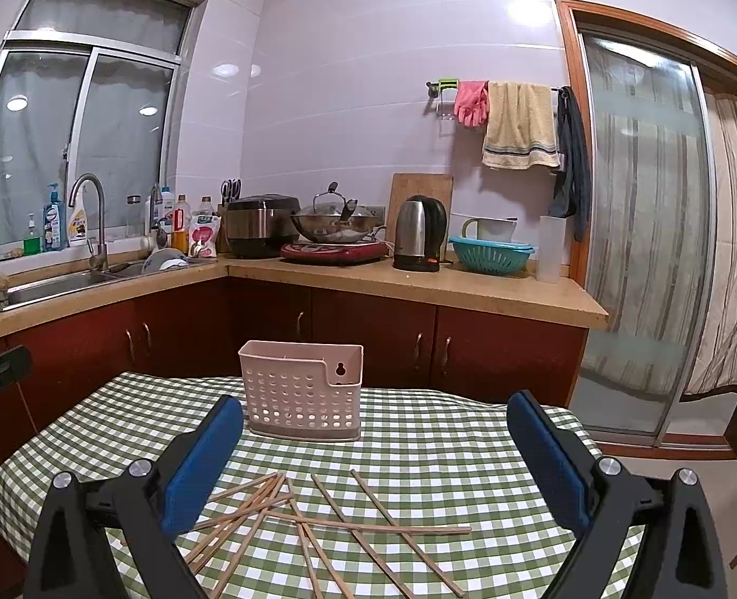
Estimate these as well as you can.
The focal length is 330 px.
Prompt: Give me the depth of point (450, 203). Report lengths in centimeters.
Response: 121.6 centimeters

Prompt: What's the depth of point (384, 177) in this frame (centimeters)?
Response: 134.0 centimeters

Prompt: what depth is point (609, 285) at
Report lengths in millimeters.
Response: 1207 millimeters

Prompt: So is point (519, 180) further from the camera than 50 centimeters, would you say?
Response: yes

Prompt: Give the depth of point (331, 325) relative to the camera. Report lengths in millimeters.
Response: 910 millimeters

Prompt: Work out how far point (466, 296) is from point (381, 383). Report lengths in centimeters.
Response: 34.3 centimeters

